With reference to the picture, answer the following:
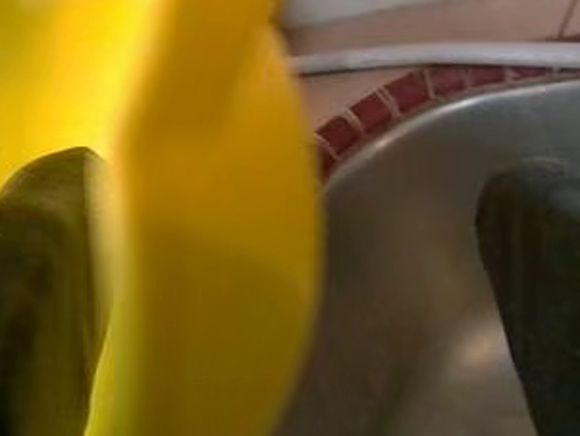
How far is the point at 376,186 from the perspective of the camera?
1.182ft

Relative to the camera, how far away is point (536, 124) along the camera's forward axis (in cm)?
34.1

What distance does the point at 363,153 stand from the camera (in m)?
0.357

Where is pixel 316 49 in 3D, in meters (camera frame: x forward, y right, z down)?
(0.437, 0.015, -0.097)

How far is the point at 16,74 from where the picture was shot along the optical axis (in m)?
0.145

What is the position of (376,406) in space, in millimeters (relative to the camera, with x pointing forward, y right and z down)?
(375, 39, 86)

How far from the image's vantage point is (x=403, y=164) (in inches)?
14.20

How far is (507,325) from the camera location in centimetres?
9.7

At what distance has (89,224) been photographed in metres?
0.082

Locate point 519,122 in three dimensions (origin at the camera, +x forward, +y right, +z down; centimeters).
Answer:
(34.4, 10.0, -4.3)

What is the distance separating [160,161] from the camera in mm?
71

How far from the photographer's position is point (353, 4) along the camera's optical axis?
447 millimetres
